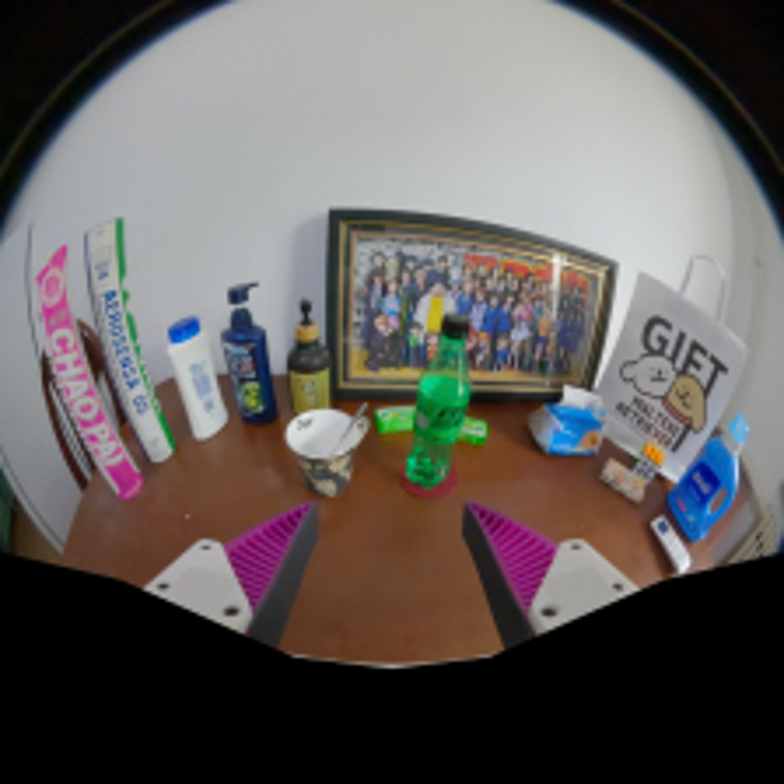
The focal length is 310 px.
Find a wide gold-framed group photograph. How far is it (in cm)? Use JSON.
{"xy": [537, 309], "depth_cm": 55.7}
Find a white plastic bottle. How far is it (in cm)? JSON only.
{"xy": [190, 348], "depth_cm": 38.7}
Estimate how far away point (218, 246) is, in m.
0.483
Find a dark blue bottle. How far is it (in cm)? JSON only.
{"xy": [243, 341], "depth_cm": 42.0}
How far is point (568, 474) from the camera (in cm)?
46.1
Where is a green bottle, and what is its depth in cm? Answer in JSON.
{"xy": [446, 386], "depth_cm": 33.3}
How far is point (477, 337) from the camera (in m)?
0.568
